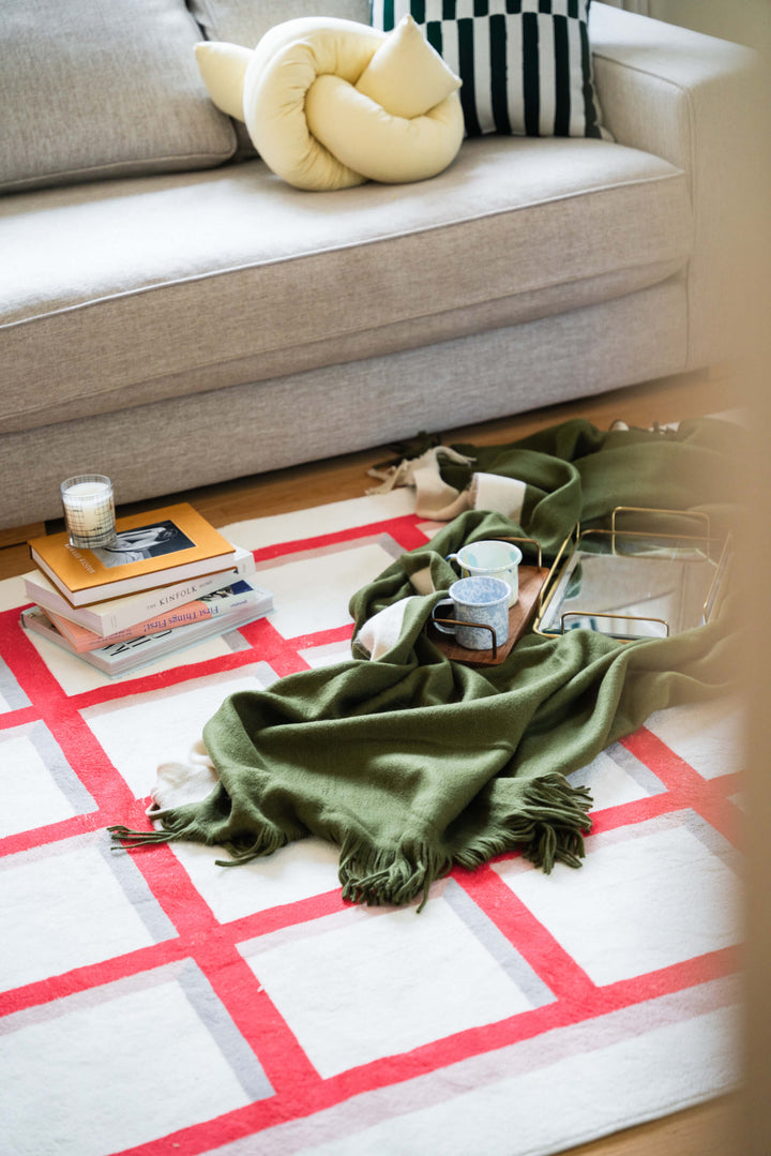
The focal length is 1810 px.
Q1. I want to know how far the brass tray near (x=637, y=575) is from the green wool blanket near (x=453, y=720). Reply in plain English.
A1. The distance is about 0.49 meters.

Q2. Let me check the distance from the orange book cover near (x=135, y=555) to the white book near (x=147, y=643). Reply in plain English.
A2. Around 0.14 meters, point to point.

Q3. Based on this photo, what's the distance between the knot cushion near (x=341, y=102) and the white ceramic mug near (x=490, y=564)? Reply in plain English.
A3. approx 0.92 meters

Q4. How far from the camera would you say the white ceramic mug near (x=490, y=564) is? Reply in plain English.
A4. It's roughly 2.77 meters from the lens.

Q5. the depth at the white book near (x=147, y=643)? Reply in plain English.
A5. Maybe 2.77 meters.

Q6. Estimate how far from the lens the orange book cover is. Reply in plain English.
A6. 2.81 meters or so.

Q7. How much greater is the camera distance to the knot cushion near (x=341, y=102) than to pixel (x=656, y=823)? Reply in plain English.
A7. Depth difference is 0.77 meters.

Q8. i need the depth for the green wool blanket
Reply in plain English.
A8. Approximately 2.46 meters.

